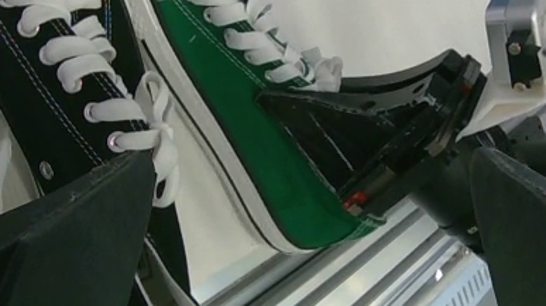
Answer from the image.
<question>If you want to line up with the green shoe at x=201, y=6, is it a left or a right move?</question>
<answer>left</answer>
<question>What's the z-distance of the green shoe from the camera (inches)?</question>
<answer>13.0</answer>
